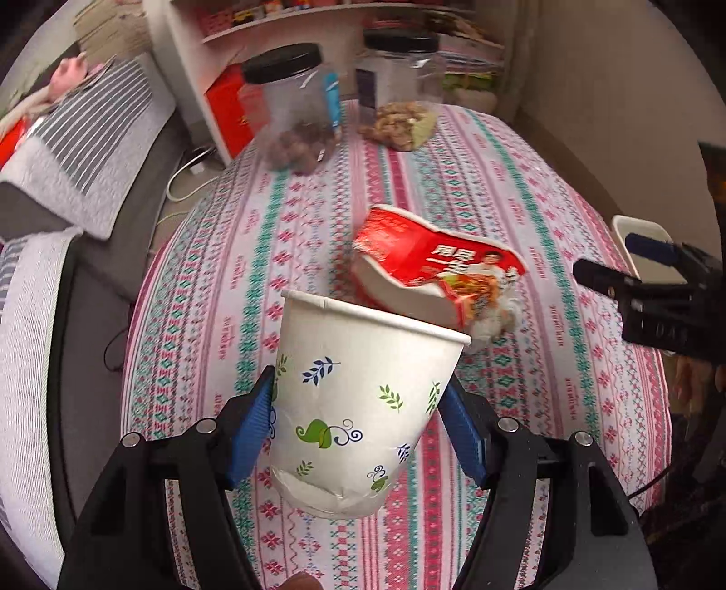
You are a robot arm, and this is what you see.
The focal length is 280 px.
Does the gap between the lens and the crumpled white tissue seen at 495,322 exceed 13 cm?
yes

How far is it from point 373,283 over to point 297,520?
Estimated: 19.2 cm.

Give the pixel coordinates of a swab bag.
I can't spot any swab bag.

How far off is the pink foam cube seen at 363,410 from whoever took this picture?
I don't see a pink foam cube.

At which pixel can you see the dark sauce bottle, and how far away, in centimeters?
I can't answer that: there isn't a dark sauce bottle in the photo.

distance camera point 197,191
74.1 cm.

